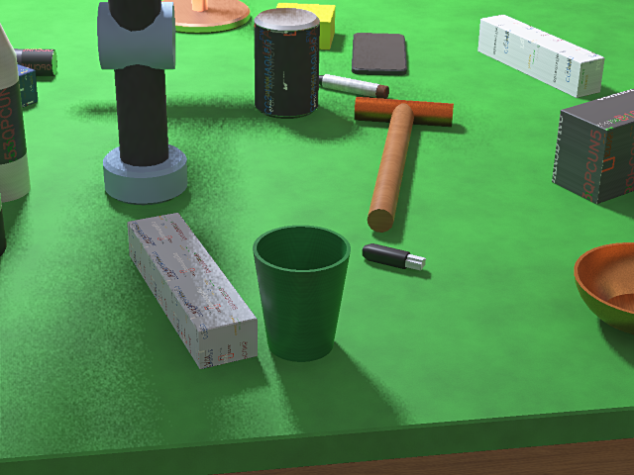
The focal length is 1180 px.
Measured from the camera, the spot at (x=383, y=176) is 1.2 meters away.
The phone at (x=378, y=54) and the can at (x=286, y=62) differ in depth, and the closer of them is the can.
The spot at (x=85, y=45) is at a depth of 1.6 meters.
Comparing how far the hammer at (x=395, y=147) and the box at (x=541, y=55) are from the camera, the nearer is the hammer.
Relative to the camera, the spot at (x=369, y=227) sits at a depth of 1.1 meters.
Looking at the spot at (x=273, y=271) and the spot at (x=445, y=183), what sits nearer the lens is the spot at (x=273, y=271).
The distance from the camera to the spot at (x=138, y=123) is 1.1 meters.
